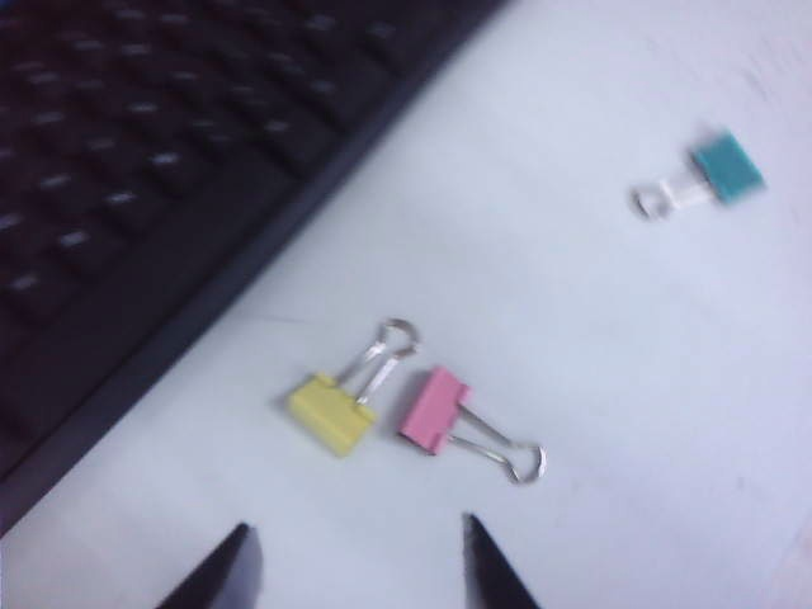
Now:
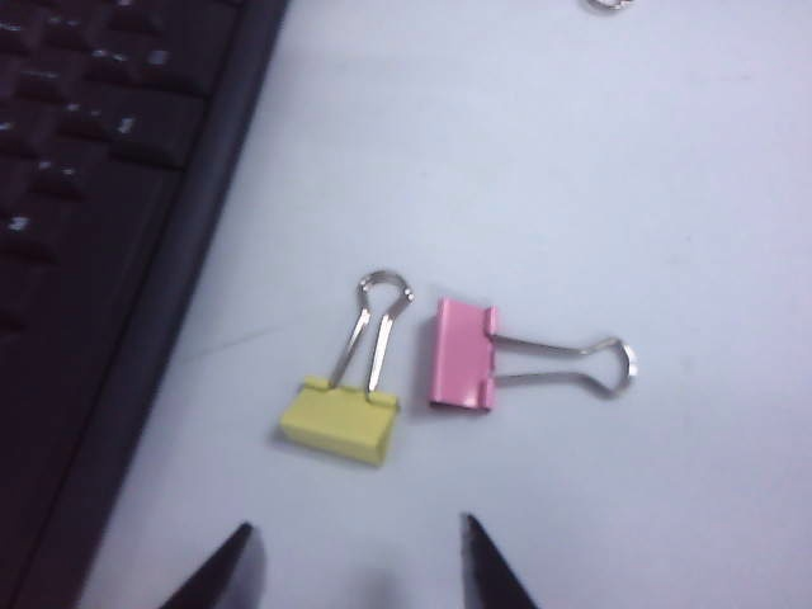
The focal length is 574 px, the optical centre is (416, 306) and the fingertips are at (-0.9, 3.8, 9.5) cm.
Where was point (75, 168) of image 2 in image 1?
[227, 136]
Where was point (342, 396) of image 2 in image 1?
[338, 397]
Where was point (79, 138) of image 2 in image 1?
[238, 116]
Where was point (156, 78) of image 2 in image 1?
[312, 99]
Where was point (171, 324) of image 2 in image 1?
[239, 287]
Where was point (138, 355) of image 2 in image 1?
[208, 302]
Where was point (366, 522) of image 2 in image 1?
[316, 492]
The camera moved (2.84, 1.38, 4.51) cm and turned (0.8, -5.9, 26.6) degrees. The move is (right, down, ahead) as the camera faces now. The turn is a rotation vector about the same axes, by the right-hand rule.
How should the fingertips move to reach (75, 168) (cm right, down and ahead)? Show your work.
Same point in image 1: (227, 136)
Lens distortion: small
With the camera's turn undone = (227, 136) rotated by (-0.8, 5.9, -26.6) degrees = (237, 235)
Parallax in x = 237 - 75 = 162 px
Pixels from centre = 237 - 416 = -179 px
Depth = (focal length * move right - pixels from centre * move ahead) / parallax = (574 * 2.84 - (-179) * 4.51) / 162 = (1630.16 - (-807.29)) / 162 = 2437.45 / 162 = 15.0 cm
Right of the camera = (x - centre x) * depth / focal length = (75 - 416) * 15.0 / 574 = -8.9 cm
Down from the camera = (y - centre y) * depth / focal length = (168 - 306) * 15.0 / 574 = -3.6 cm
Offset = (right, down, depth) - fingertips = (-8.9, -3.6, 15.0) - (-0.9, 3.8, 9.5) = (-8.0, -7.4, 5.5) cm
Would closing now pinch that exact spot? no
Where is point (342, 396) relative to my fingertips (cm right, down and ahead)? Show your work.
Same point in image 1: (338, 397)
Lens distortion: small
With the camera's turn undone = (338, 397) rotated by (-0.8, 5.9, -26.6) degrees = (446, 416)
Parallax in x = 446 - 342 = 104 px
Pixels from centre = 446 - 416 = 30 px
Depth = (focal length * move right - pixels from centre * move ahead) / parallax = (574 * 2.84 - 30 * 4.51) / 104 = (1630.16 - 135.3) / 104 = 1494.86 / 104 = 14.4 cm
Right of the camera = (x - centre x) * depth / focal length = (342 - 416) * 14.4 / 574 = -1.9 cm
Down from the camera = (y - centre y) * depth / focal length = (396 - 306) * 14.4 / 574 = 2.3 cm
Offset = (right, down, depth) - fingertips = (-1.9, 2.3, 14.4) - (-0.9, 3.8, 9.5) = (-1.0, -1.5, 4.9) cm
Would closing now pinch that exact spot? no
